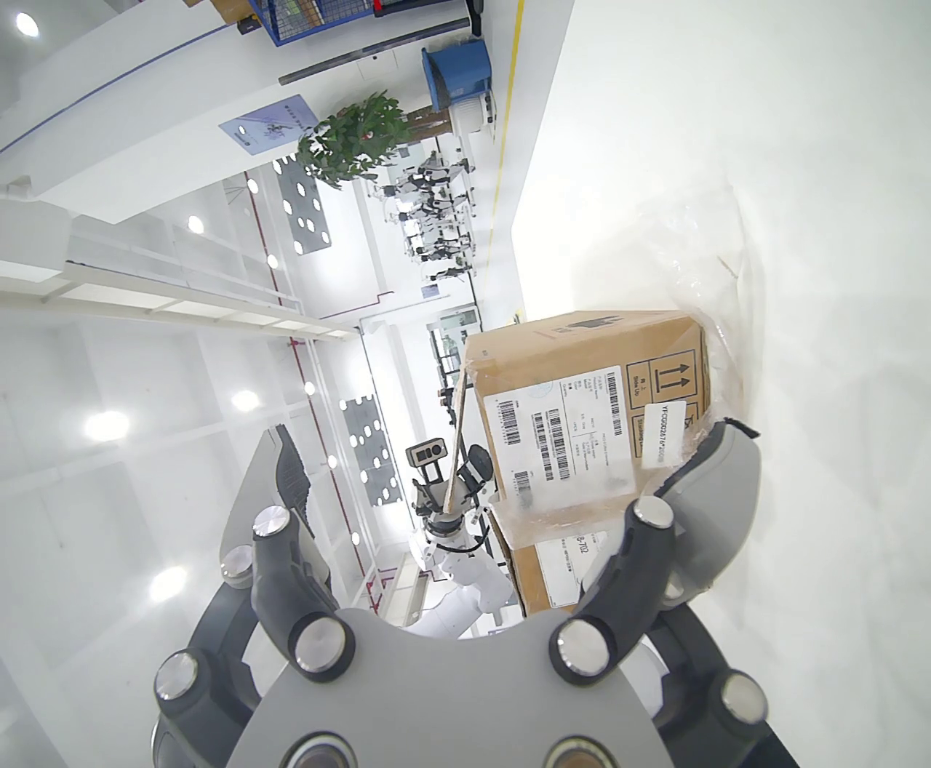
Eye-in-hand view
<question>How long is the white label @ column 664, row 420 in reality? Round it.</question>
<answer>5 centimetres</answer>
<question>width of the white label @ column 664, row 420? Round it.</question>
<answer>3 centimetres</answer>
